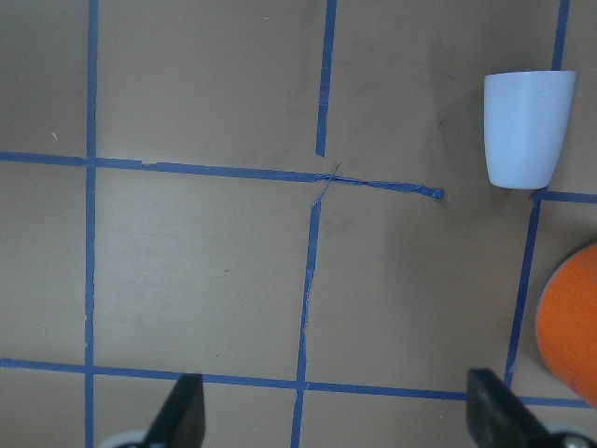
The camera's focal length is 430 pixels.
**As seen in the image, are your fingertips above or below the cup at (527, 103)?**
Below.

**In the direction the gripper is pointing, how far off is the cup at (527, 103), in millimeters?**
248 mm.

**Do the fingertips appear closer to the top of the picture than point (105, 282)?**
No.

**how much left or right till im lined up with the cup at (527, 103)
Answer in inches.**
Right: 7.5 in.

